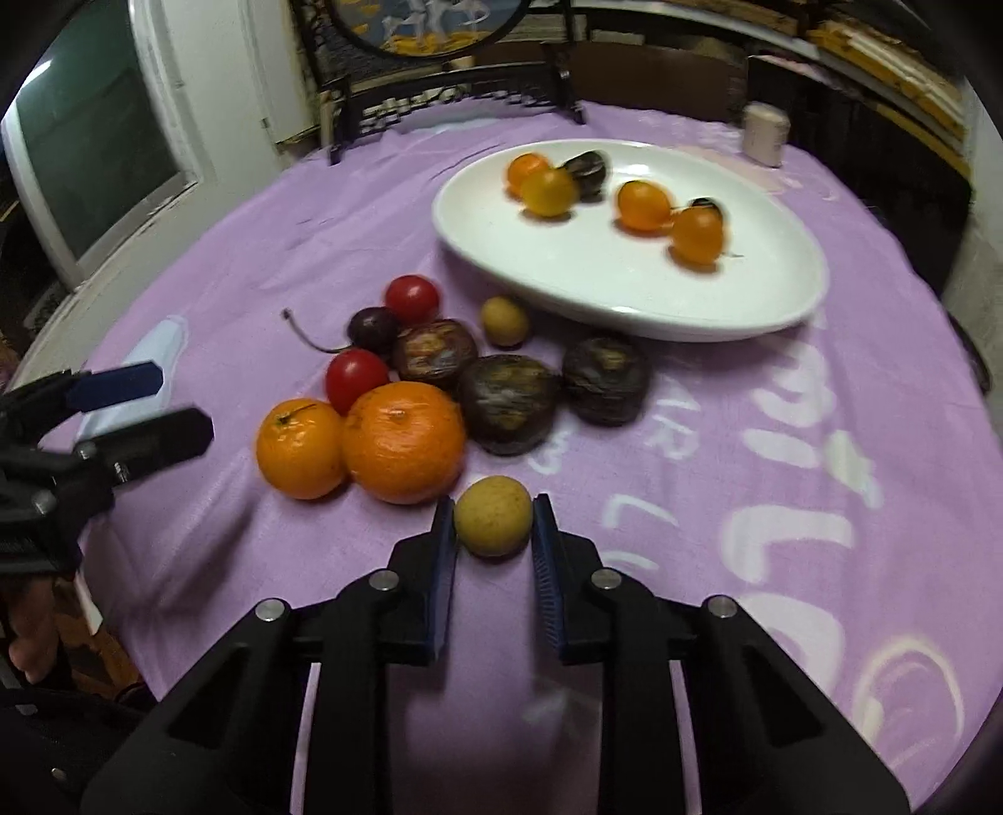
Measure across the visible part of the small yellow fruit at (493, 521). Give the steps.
Real size ≈ 2.6 cm
Edges: (493, 476), (493, 560)
Size in pixels = 560 - 476 = 84 px
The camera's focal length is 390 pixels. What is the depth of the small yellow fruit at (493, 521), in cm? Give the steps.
Distance from the camera = focal length · real size / size in pixels = 390 · 2.6 / 84 = 12.1 cm
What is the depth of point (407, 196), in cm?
29.6
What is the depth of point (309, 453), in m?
0.124
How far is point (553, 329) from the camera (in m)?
0.183
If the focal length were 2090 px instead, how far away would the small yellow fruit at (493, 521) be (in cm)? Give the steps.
Distance from the camera = focal length · real size / size in pixels = 2090 · 2.6 / 84 = 64.7 cm
